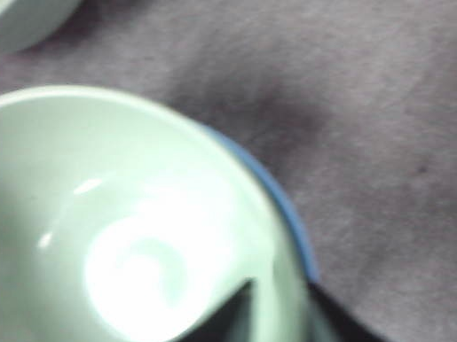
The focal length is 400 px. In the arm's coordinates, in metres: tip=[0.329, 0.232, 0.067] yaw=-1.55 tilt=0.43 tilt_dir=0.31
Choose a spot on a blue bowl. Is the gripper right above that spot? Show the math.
Blue bowl: pixel (295, 229)
Where the gripper would land: (279, 287)
Gap right in the image ≈ 0.004 m
Gap up in the image ≈ 0.019 m
Image right, in the arm's axes = (cos(yaw), sin(yaw)) = (cos(-1.55), sin(-1.55)) = (0.021, -1.000)
Image up, in the arm's axes = (-sin(yaw), cos(yaw)) = (1.000, 0.021)
Move = gap right × image right + gap up × image up = 0.004 × (0.021, -1.000) + 0.019 × (1.000, 0.021) = (0.019, -0.004) m
New position = tip + move = (0.329, 0.232) + (0.019, -0.004) = (0.348, 0.228) m
Length of the move = √(0.019² + (-0.004)²) = 0.019 m
Lined up (within 0.02 m)? 0.019 < 0.02, so yes
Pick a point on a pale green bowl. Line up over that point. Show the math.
Pale green bowl: pixel (140, 239)
Where the gripper would land: (279, 287)
Gap right in the image ≈ -0.069 m
Gap up in the image ≈ 0.013 m
Image right, in the arm's axes = (cos(yaw), sin(yaw)) = (cos(-1.55), sin(-1.55)) = (0.021, -1.000)
Image up, in the arm's axes = (-sin(yaw), cos(yaw)) = (1.000, 0.021)
Move = gap right × image right + gap up × image up = -0.069 × (0.021, -1.000) + 0.013 × (1.000, 0.021) = (0.012, 0.069) m
New position = tip + move = (0.329, 0.232) + (0.012, 0.069) = (0.341, 0.301) m
Length of the move = √(0.012² + 0.069²) = 0.070 m
Lined up before the move (within 0.02 m)? 0.070 ≥ 0.02, so no
